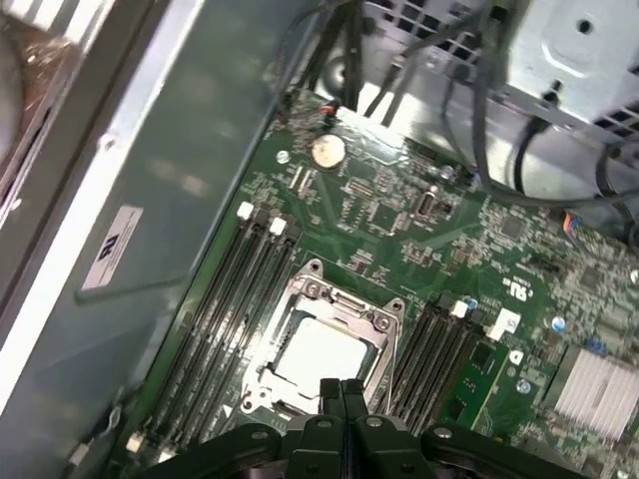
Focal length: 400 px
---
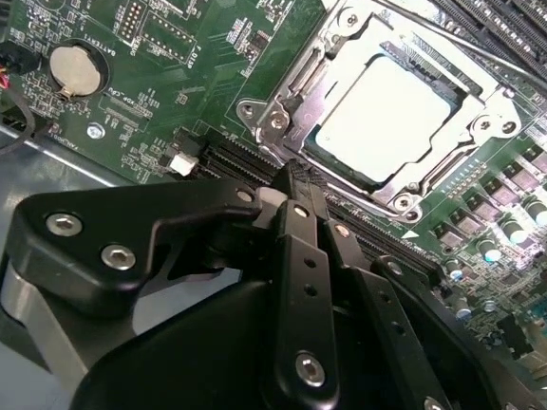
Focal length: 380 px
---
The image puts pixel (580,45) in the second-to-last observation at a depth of 162 millimetres.
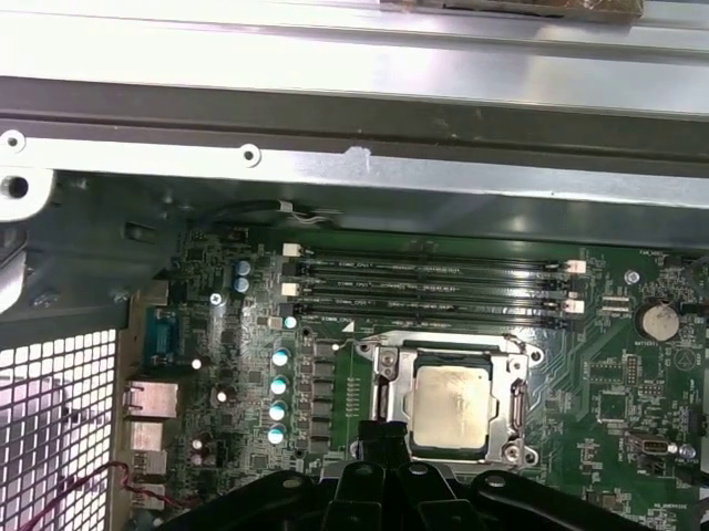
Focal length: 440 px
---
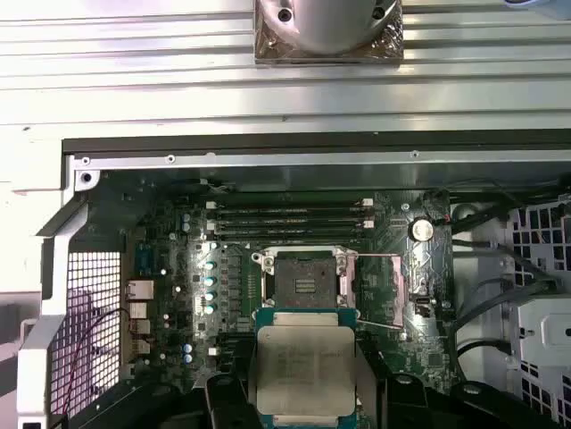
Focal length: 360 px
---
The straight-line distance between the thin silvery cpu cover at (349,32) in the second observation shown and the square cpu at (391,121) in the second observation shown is 38 millimetres.
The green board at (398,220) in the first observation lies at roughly 243 millimetres from the camera.
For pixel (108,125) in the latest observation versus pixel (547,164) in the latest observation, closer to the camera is pixel (547,164) in the latest observation.
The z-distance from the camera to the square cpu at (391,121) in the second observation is 150 millimetres.
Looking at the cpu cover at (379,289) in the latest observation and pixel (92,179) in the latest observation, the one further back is the cpu cover at (379,289) in the latest observation.
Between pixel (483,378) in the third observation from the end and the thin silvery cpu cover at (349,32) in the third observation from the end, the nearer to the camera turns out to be pixel (483,378) in the third observation from the end.
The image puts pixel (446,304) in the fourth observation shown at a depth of 336 millimetres.
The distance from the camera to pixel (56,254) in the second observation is 65 millimetres.
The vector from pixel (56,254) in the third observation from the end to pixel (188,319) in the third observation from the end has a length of 26 millimetres.
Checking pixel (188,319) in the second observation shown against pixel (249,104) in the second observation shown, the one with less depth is pixel (188,319) in the second observation shown.
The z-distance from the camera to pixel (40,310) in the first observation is 92 millimetres.
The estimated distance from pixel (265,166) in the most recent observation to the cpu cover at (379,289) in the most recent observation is 194 millimetres.
